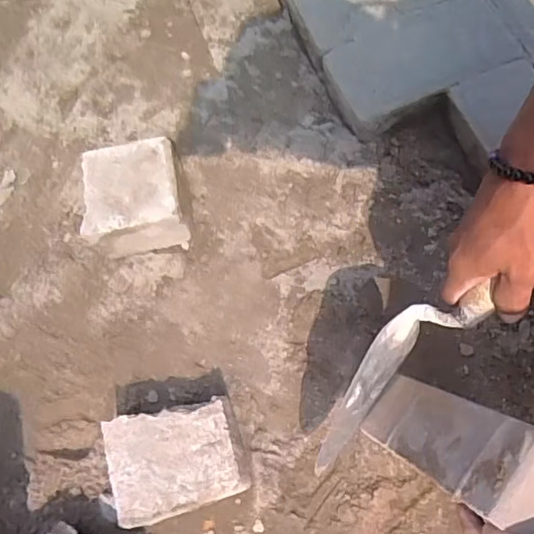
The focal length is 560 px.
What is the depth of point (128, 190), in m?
0.588
